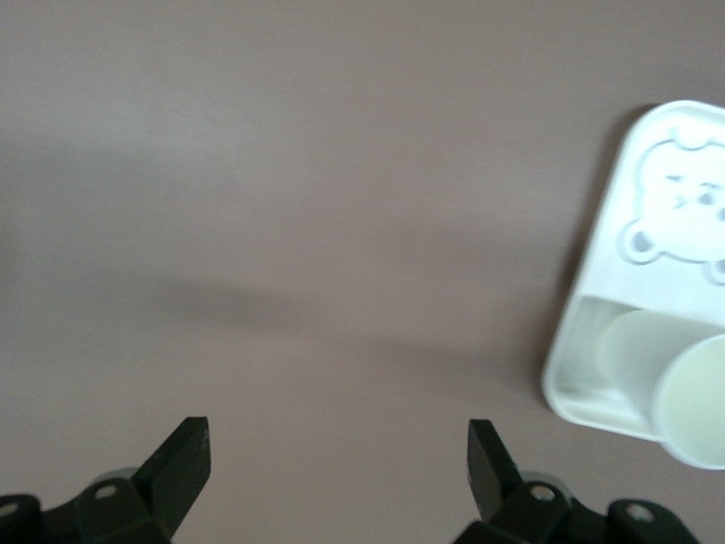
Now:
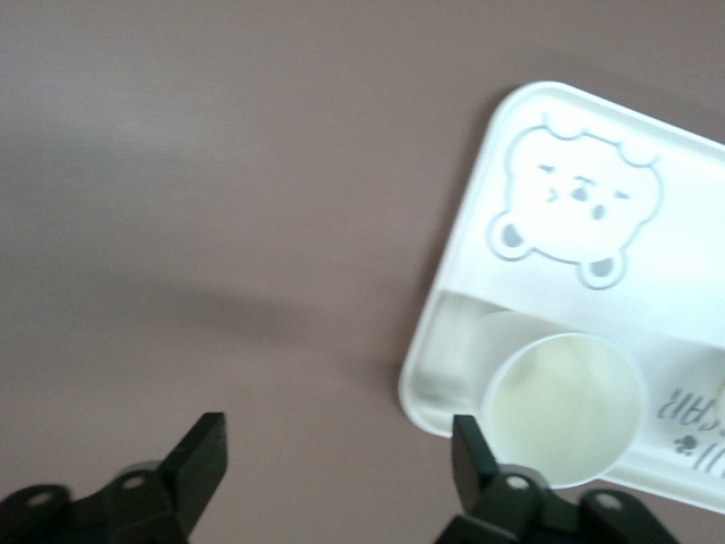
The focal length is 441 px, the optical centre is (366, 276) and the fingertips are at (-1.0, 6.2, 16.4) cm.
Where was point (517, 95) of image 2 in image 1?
[650, 115]
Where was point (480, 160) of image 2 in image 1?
[613, 176]
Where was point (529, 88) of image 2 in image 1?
[662, 108]
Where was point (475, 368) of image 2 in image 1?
[619, 364]
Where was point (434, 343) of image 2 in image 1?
[573, 341]
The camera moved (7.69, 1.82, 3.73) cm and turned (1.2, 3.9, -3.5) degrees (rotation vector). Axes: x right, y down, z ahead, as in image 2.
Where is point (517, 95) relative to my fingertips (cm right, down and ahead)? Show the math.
Same point in image 1: (650, 115)
Lens distortion: small
With the camera's turn undone = (650, 115) rotated by (-1.2, -3.9, 3.5) degrees = (616, 147)
Shift in x = 616 - 517 = 99 px
Pixels from centre = 616 - 366 = 250 px
Depth = (focal length × move right - pixels from centre × move ahead) / shift = (441 × 7.69 - 250 × 3.73) / 99 = (3391.29 - 932.5) / 99 = 2458.79 / 99 = 24.8 cm
Right of the camera ≈ 8.6 cm
Down from the camera ≈ -10.3 cm
Offset = (right, down, depth) - fingertips = (8.6, -10.3, 24.8) - (-1.0, 6.2, 16.4) = (9.6, -16.5, 8.4) cm
Between the fingers? no
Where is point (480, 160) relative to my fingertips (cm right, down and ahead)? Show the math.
Same point in image 1: (613, 176)
Lens distortion: small
With the camera's turn undone = (613, 176) rotated by (-1.2, -3.9, 3.5) degrees = (579, 203)
Shift in x = 579 - 480 = 99 px
Pixels from centre = 579 - 366 = 213 px
Depth = (focal length × move right - pixels from centre × move ahead) / shift = (441 × 7.69 - 213 × 3.73) / 99 = (3391.29 - 794.49) / 99 = 2596.8 / 99 = 26.2 cm
Right of the camera = (x - centre x) × depth / focal length = (480 - 366) × 26.2 / 441 = 6.8 cm
Down from the camera = (y - centre y) × depth / focal length = (160 - 276) × 26.2 / 441 = -6.9 cm
Offset = (right, down, depth) - fingertips = (6.8, -6.9, 26.2) - (-1.0, 6.2, 16.4) = (7.8, -13.1, 9.8) cm
Between the fingers? no
